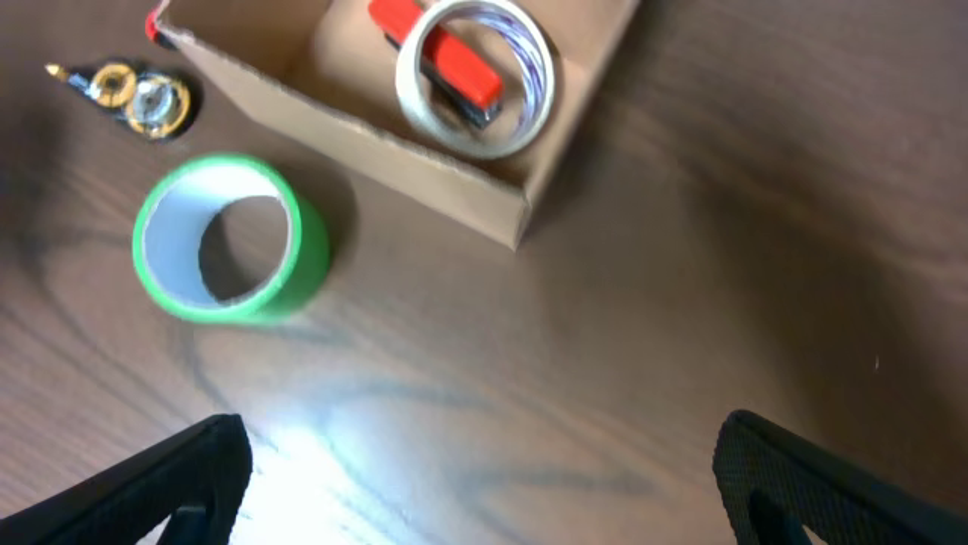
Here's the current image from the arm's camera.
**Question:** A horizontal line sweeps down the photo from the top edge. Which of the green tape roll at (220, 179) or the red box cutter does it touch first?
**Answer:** the red box cutter

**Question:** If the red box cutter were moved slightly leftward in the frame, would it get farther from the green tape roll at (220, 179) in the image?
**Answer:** no

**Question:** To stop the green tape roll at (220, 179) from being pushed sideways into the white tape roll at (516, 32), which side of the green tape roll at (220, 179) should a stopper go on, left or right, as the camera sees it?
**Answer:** right

